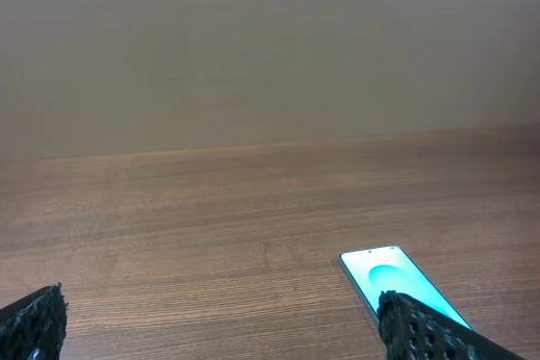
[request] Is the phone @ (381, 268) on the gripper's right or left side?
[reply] right
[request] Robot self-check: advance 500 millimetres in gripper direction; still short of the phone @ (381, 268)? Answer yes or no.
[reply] no
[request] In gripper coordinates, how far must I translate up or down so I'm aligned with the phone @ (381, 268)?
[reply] 144 millimetres down
